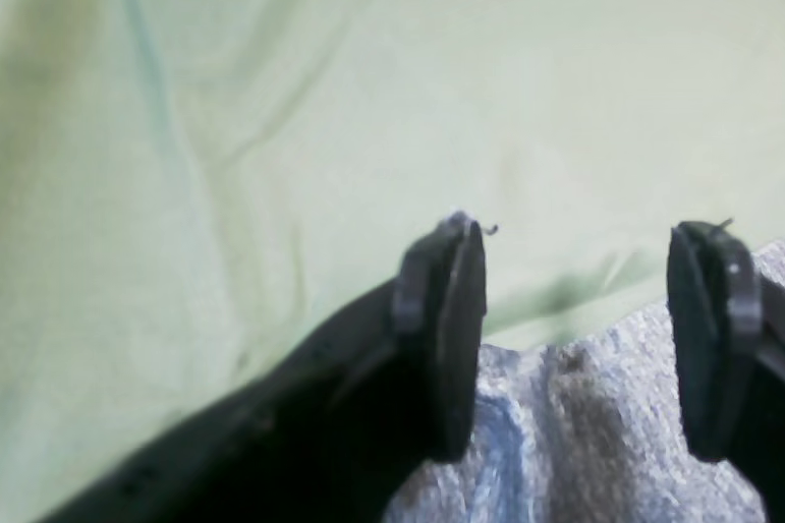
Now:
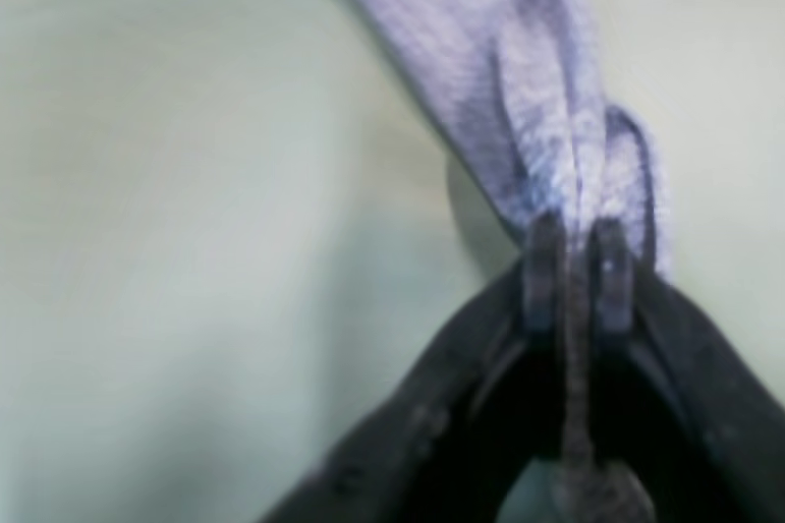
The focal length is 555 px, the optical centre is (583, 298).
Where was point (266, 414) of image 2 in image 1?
out of view
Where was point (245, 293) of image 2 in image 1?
out of view
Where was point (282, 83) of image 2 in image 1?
out of view
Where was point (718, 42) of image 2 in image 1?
out of view
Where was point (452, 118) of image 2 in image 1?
out of view
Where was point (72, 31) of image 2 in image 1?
out of view
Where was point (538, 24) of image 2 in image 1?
out of view
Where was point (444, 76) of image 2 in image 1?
out of view
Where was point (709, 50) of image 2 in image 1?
out of view
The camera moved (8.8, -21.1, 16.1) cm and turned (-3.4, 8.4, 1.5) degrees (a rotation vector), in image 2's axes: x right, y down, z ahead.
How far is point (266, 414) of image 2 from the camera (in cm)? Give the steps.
In image 1: out of view, so can't triangulate
Estimated depth ≈ 11.5 cm
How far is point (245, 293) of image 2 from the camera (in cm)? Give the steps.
In image 1: out of view, so can't triangulate
Estimated depth ≈ 12.0 cm
